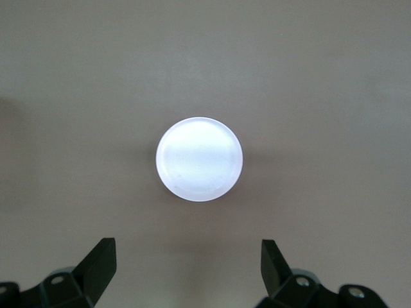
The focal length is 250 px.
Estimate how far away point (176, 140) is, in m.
0.540
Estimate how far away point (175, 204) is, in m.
0.567
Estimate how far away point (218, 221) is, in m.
0.577
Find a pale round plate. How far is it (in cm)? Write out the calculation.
Location: (199, 158)
Edges: (155, 159), (243, 159)
Size in pixels = 243 - 155 = 88 px
Real size ~ 18.7 cm
Distance from the camera = focal length * real size / size in pixels = 250 * 18.7 / 88 = 53.1 cm
